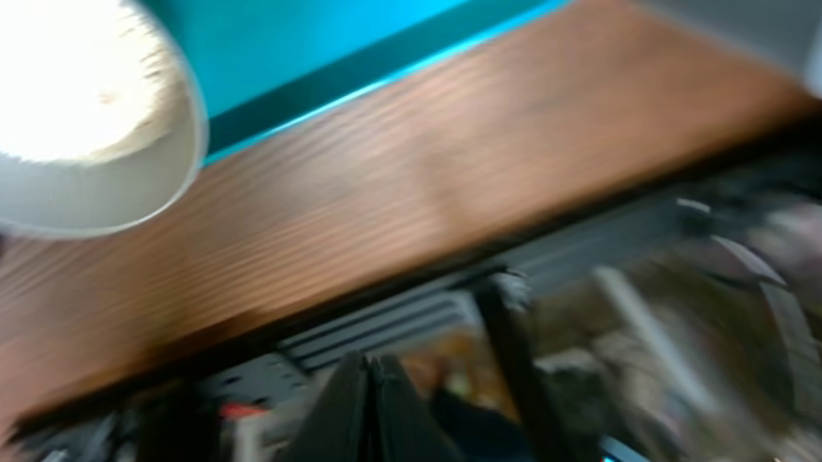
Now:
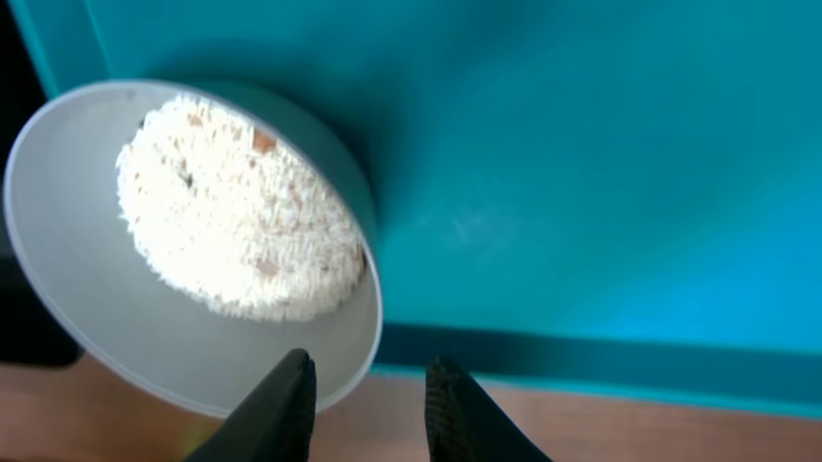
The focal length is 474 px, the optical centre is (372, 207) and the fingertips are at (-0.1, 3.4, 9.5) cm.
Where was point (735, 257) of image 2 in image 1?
out of view
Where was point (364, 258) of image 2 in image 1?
[177, 49]
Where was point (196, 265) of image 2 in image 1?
[49, 131]
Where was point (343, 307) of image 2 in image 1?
[188, 102]
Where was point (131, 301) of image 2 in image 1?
[11, 186]
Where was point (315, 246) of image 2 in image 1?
[136, 57]
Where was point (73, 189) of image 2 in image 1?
out of view
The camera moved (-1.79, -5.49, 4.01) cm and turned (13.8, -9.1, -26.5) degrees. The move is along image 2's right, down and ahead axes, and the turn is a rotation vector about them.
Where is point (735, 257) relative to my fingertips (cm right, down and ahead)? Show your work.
In image 1: out of view, so can't triangulate
Estimated depth: about 15.1 cm
Right of the camera = (x - centre x) * depth / focal length = (735 - 372) * 15.1 / 474 = 11.6 cm
Down from the camera = (y - centre y) * depth / focal length = (257 - 207) * 15.1 / 474 = 1.6 cm
From the fingertips = (right, down, depth) - fingertips = (11.6, 1.6, 15.1) - (-0.1, 3.4, 9.5) = (11.7, -1.8, 5.6) cm
Is that point where the fingertips would close? no
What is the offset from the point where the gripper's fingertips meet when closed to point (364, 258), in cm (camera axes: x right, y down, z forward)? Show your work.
In image 1: (177, 49)
Lens distortion: small
Without the rotation = (177, 49) rotated by (-13.8, 9.1, 26.5) degrees = (323, 123)
Disparity in y = 123 - 258 = -135 px
Pixels from centre = 123 - 207 = -84 px
Depth = (focal length * move down - pixels from centre * move ahead) / disparity = (474 * (-5.49) - (-84) * 4.01) / (-135) = (-2602.26 - (-336.84)) / (-135) = -2265.42 / (-135) = 16.8 cm
Right of the camera = (x - centre x) * depth / focal length = (364 - 372) * 16.8 / 474 = -0.3 cm
Down from the camera = (y - centre y) * depth / focal length = (258 - 207) * 16.8 / 474 = 1.8 cm
From the fingertips = (right, down, depth) - fingertips = (-0.3, 1.8, 16.8) - (-0.1, 3.4, 9.5) = (-0.2, -1.6, 7.3) cm
Is that point where the fingertips would close? no
